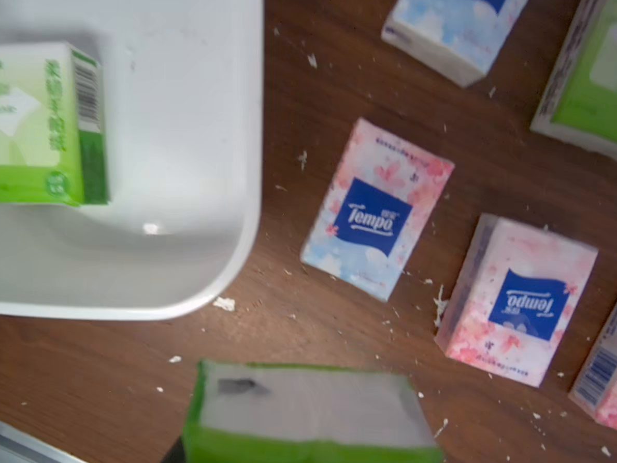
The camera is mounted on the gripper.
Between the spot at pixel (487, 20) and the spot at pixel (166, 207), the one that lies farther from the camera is the spot at pixel (166, 207).
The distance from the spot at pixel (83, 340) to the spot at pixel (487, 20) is 29 cm.
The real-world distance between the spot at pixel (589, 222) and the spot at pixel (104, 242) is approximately 29 cm.
